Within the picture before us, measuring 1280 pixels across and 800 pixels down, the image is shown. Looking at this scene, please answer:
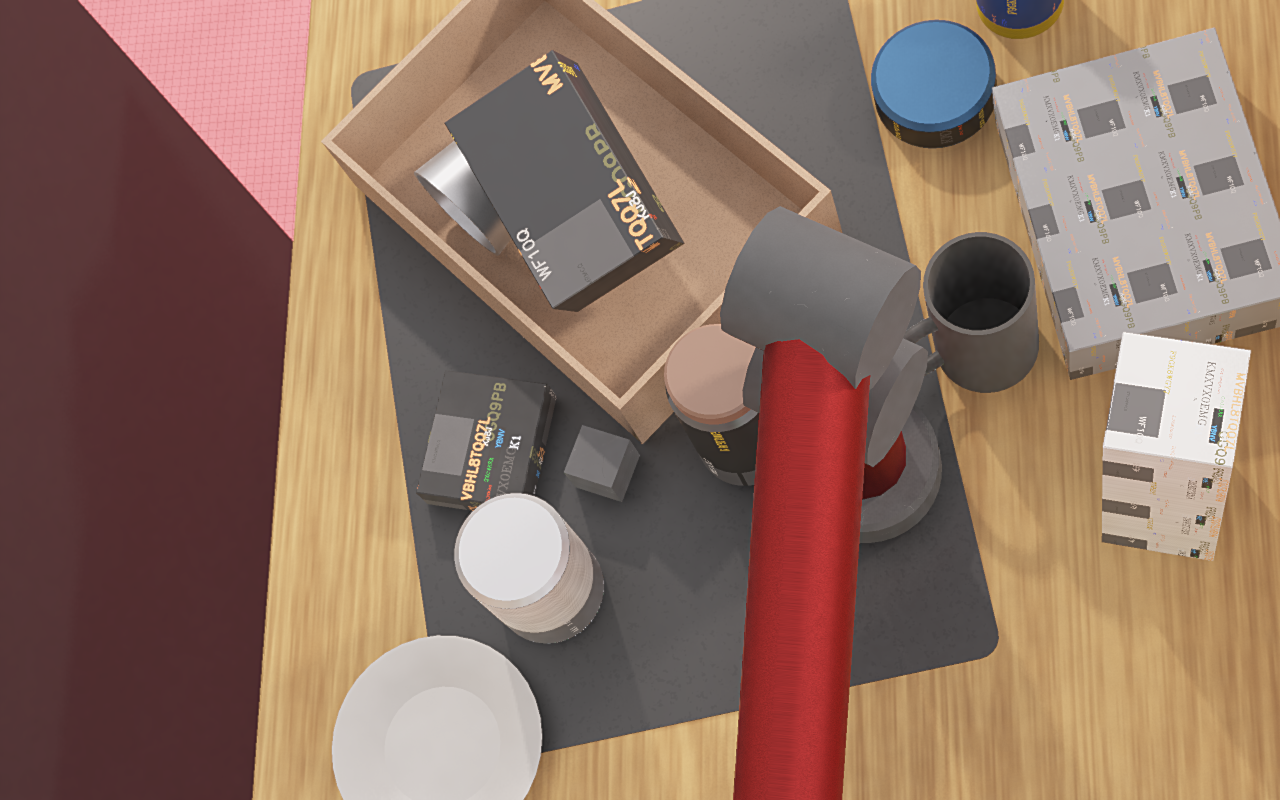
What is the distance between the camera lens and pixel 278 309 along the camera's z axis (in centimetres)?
211.8

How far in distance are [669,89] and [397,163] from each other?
0.210m

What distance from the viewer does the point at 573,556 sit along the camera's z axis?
1.347 meters

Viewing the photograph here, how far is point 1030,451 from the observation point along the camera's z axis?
4.625 feet

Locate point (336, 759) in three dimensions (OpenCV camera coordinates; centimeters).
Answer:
(-19.9, 23.6, 141.5)

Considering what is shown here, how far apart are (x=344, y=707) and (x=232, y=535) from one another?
58.1 centimetres

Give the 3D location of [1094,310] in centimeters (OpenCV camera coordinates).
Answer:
(28.9, -5.7, 137.3)

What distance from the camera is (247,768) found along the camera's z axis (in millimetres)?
1981

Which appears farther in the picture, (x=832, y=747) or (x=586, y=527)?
(x=586, y=527)

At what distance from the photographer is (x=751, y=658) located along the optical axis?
1131 mm

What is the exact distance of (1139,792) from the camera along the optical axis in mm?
1328

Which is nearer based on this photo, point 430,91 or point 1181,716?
point 1181,716

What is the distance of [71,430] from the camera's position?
1.662 metres

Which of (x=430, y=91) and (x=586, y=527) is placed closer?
(x=586, y=527)

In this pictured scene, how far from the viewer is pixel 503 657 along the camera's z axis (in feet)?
4.642

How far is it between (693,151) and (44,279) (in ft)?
1.662

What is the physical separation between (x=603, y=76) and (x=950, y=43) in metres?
0.252
